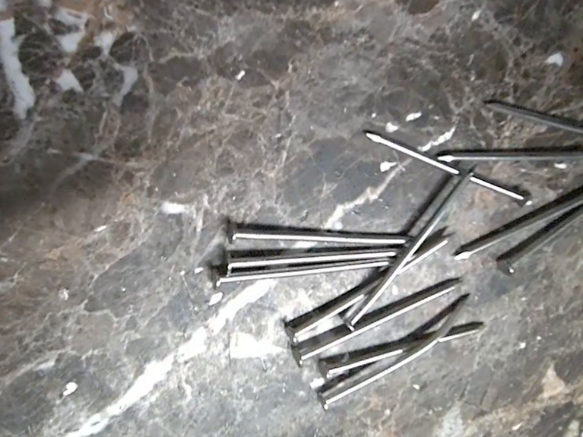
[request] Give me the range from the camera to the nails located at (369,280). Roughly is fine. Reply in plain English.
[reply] The camera depth at the nails located at (369,280) is 20 centimetres.
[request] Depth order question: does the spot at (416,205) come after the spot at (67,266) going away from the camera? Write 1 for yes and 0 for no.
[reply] 1
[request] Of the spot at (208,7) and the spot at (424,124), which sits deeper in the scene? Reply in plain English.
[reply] Of the two, the spot at (208,7) and the spot at (424,124), the farther is the spot at (424,124).
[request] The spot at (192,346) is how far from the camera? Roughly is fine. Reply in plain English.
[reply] The spot at (192,346) sits 18 centimetres from the camera.
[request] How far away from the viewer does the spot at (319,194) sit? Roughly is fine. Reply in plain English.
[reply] The range from the camera to the spot at (319,194) is 18 centimetres.
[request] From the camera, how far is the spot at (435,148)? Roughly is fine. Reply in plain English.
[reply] From the lens, the spot at (435,148) is about 19 centimetres away.
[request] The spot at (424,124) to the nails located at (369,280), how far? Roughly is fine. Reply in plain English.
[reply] The direct distance between the spot at (424,124) and the nails located at (369,280) works out to 6 centimetres.
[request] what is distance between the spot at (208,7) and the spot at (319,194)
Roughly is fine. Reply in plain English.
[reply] The spot at (208,7) and the spot at (319,194) sit about 7 centimetres from each other.
